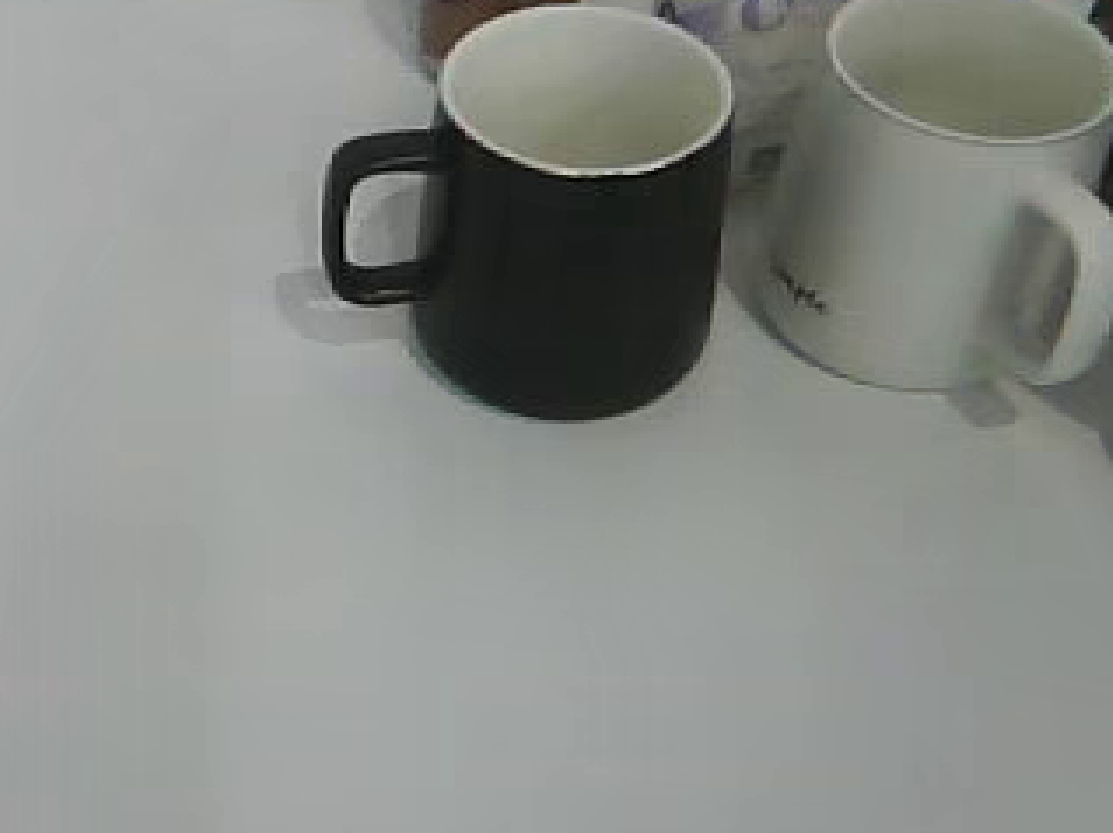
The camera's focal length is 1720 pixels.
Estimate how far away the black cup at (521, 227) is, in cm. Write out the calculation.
Physical size ≈ 11.4 cm
Endpoints: (501, 412), (546, 5)
Size in the image = sqrt((546 - 501)^2 + (412 - 5)^2) = 409 px
Depth = focal length * physical size / size in the image = 1720 * 11.4 / 409 = 47.9 cm
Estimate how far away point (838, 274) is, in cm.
48.8
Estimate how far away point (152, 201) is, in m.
0.570
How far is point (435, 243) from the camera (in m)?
0.477
